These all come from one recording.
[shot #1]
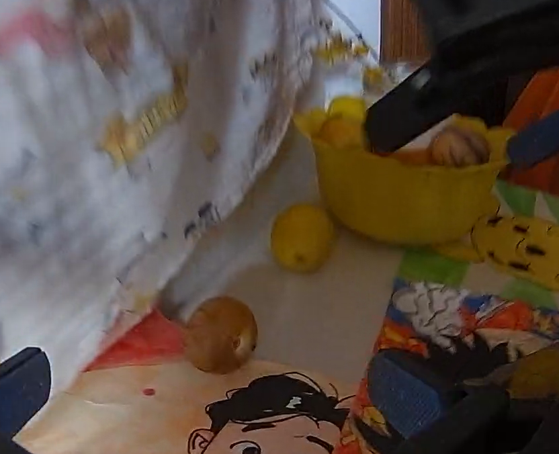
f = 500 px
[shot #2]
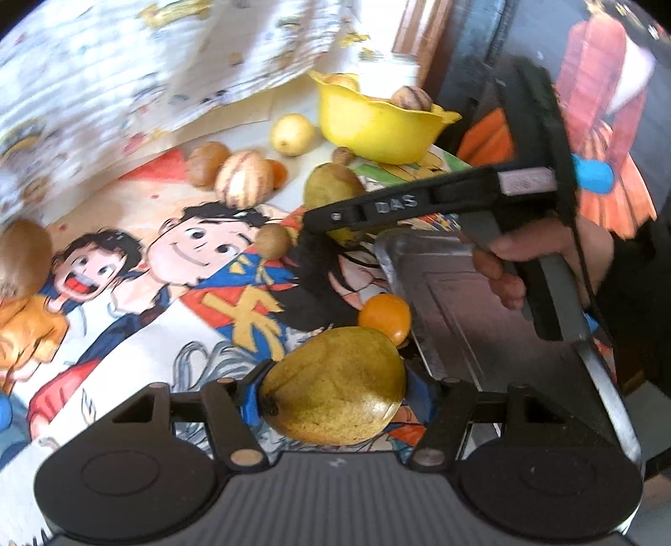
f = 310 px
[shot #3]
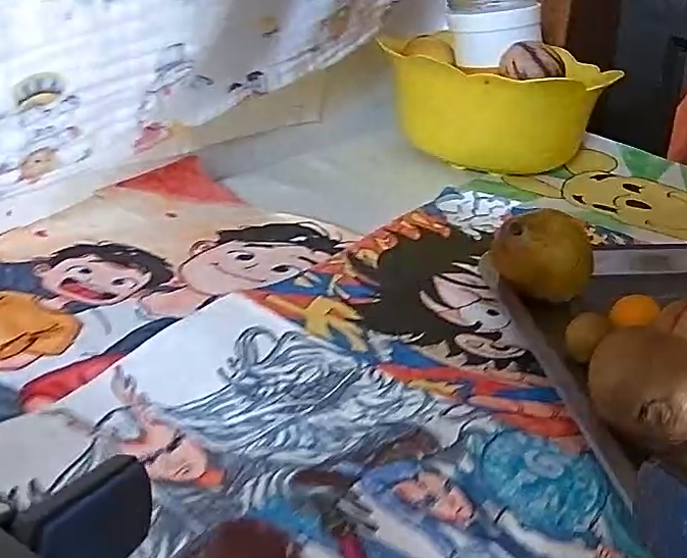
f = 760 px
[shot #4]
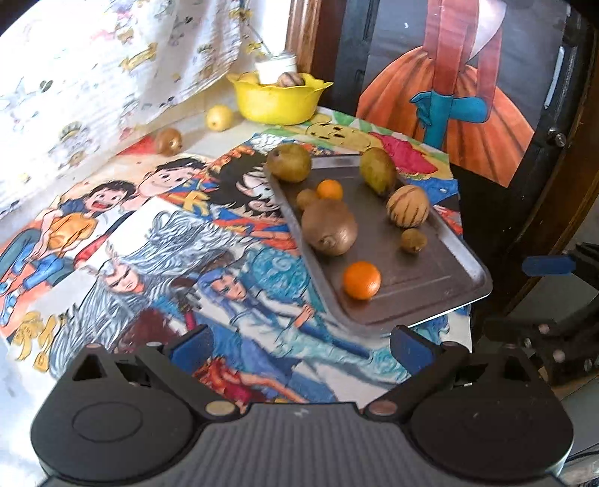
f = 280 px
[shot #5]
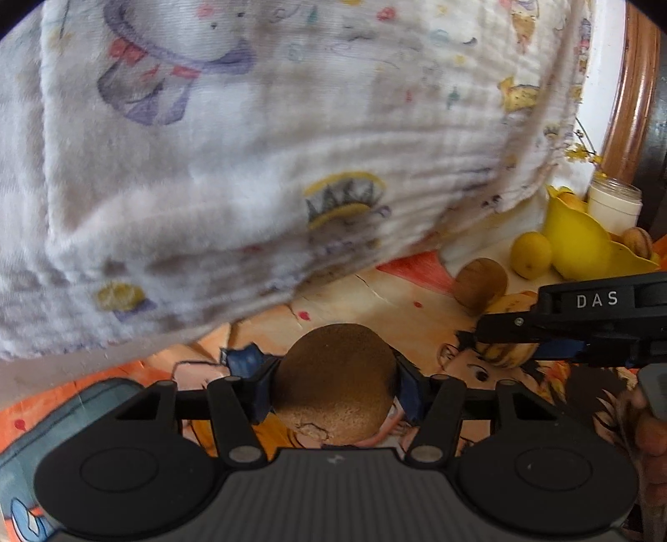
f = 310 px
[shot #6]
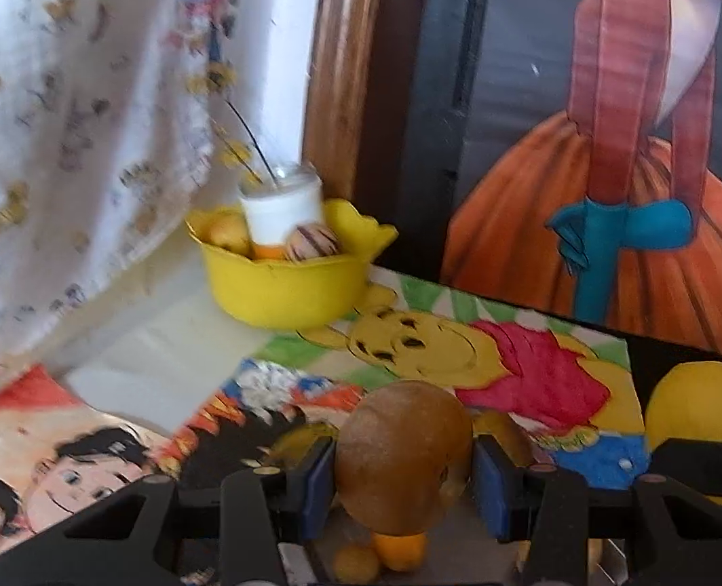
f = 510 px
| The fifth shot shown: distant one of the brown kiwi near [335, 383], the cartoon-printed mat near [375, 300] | The cartoon-printed mat. |
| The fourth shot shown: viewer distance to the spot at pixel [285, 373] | 188 millimetres. |
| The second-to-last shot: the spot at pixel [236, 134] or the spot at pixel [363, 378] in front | The spot at pixel [236, 134]. |
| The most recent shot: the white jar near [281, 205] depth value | 465 millimetres. |
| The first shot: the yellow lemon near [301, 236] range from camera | 400 millimetres. |
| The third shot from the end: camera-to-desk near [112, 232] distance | 257 millimetres. |
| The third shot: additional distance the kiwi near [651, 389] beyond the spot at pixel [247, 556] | 58 millimetres. |
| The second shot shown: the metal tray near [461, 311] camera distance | 238 millimetres. |
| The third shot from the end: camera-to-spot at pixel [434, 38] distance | 547 millimetres. |
